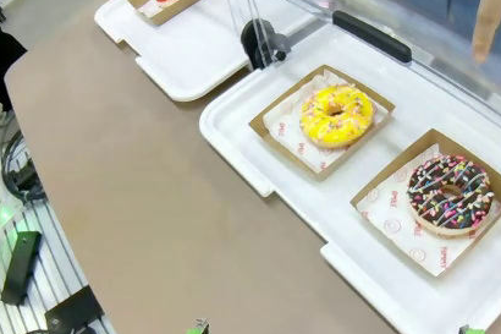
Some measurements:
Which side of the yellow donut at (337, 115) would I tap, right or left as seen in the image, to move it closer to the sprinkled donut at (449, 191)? left
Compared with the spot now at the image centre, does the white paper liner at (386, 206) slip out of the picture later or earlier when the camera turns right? later
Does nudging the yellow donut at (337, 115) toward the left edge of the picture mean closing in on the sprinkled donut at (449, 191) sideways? no
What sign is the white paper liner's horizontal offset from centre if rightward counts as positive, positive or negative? positive
